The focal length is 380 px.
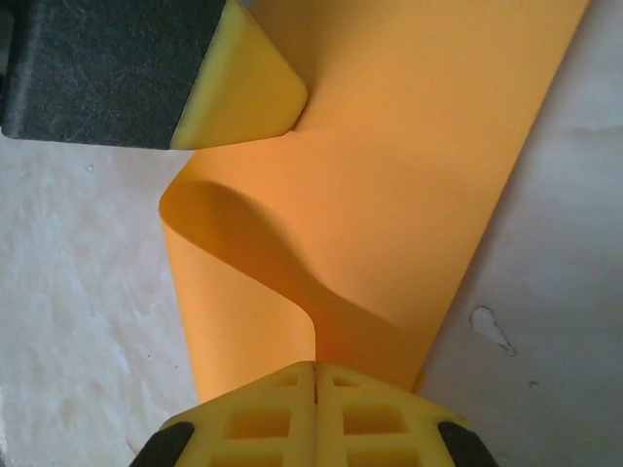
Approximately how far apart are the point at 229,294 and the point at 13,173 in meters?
0.20

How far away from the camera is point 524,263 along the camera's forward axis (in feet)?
0.27

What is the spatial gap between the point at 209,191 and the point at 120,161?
6.5 centimetres

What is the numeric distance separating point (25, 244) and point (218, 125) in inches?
7.32

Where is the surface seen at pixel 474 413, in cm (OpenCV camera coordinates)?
(3.7, 4.0, 8.6)

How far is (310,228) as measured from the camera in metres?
0.11

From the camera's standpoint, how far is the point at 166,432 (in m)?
0.06

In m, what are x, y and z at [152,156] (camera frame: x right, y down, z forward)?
(-0.064, -0.033, 0.153)

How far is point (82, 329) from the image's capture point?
17.6cm

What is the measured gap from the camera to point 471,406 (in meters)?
0.09

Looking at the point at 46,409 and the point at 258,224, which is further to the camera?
the point at 46,409

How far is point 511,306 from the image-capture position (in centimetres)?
8.3

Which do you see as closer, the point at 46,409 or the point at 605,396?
the point at 605,396

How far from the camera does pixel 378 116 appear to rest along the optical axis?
0.10 meters

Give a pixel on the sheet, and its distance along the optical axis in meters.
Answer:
(419, 146), 0.093 meters

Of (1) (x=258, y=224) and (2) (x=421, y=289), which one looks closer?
(2) (x=421, y=289)

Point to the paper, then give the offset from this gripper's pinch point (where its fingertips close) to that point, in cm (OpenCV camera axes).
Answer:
(261,326), offset (-1.5, -1.0, 1.6)

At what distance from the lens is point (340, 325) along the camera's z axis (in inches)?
4.02

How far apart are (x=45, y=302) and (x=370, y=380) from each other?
19.0 cm
